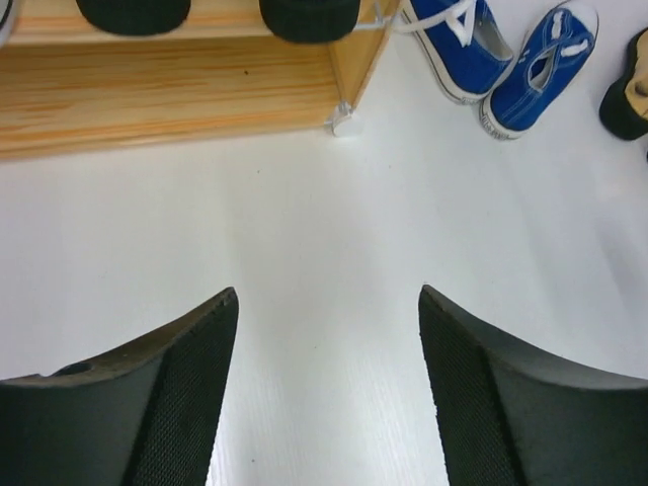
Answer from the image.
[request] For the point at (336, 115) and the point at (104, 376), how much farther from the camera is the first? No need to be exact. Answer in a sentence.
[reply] Along the optical axis, the point at (336, 115) lies beyond the point at (104, 376) by 14 inches.
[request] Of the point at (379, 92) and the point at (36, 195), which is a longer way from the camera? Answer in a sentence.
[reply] Between the point at (379, 92) and the point at (36, 195), the more distant from the lens is the point at (379, 92).
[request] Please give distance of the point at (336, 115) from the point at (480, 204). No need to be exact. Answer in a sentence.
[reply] A straight line from the point at (336, 115) to the point at (480, 204) would be 8 inches long.
